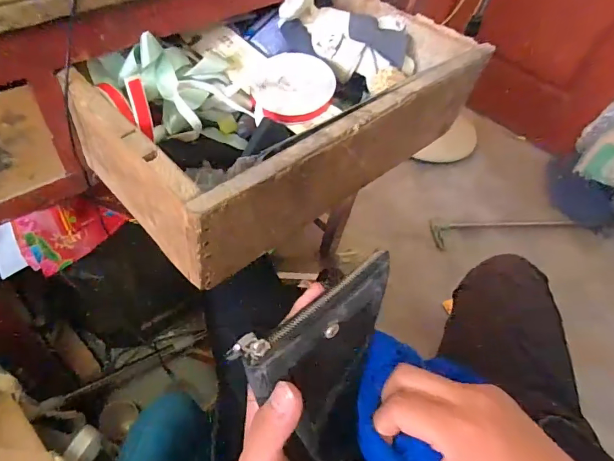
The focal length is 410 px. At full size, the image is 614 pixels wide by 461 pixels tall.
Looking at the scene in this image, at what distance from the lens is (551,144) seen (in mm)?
1673

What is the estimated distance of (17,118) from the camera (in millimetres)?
358

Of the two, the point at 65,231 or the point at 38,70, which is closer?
the point at 38,70

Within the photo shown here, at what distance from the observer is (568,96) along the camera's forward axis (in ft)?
5.18

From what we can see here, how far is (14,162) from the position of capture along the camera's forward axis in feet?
1.24

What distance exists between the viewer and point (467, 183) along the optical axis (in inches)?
61.11

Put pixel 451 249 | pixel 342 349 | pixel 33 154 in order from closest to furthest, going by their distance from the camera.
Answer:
1. pixel 342 349
2. pixel 33 154
3. pixel 451 249

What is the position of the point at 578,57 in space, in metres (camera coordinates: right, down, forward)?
(0.865, -0.562, 1.533)

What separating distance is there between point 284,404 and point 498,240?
1.28 m

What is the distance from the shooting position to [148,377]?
877mm

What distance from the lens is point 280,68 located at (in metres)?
0.47

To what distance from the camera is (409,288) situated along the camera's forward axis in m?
1.36

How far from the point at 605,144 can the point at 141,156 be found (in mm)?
1537

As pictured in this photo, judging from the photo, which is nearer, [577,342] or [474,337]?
[474,337]

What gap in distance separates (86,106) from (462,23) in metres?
1.38

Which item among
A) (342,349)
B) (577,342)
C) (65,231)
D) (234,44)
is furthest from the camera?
(577,342)

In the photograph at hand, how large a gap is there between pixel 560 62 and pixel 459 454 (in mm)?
1704

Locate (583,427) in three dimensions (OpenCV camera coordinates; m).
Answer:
(0.290, 0.213, 0.481)

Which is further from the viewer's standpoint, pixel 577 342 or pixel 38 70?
pixel 577 342

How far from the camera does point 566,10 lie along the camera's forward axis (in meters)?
1.55

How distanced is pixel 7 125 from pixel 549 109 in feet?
5.81

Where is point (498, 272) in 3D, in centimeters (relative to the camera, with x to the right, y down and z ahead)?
(28.0, 6.6, 66.7)

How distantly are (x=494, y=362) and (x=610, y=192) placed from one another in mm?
1150
